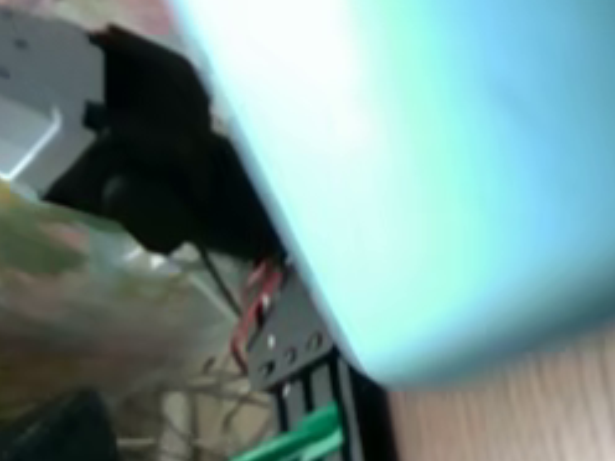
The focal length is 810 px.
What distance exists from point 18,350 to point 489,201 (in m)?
1.780

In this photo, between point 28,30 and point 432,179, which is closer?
point 432,179

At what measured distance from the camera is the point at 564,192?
0.061 m

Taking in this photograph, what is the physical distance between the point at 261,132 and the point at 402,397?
0.366 metres

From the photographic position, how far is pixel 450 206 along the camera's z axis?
6.5 cm

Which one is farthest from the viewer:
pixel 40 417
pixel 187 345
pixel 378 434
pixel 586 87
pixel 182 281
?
pixel 187 345

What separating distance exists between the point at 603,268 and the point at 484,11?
2.3 cm

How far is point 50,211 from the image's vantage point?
1.437 meters

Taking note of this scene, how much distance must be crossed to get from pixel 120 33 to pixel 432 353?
39.5 centimetres

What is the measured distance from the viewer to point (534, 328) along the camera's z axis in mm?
65

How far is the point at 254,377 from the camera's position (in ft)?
1.544

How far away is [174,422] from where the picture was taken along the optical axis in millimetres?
1837

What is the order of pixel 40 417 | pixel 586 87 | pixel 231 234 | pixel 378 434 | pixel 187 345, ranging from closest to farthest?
pixel 586 87
pixel 40 417
pixel 378 434
pixel 231 234
pixel 187 345

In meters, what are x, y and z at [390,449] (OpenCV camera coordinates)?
(0.044, 0.111, 0.420)

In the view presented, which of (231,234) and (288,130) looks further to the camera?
(231,234)

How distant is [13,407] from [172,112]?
144.5 centimetres

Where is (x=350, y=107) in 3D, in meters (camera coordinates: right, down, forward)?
(0.004, -0.010, 0.068)

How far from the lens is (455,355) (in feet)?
0.230

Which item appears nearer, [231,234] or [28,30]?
[28,30]

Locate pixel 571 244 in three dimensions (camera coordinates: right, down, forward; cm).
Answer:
(2.1, 0.1, 6.1)

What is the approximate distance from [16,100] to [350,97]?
12.87 inches

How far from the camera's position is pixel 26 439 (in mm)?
94

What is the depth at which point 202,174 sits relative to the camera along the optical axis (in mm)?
435
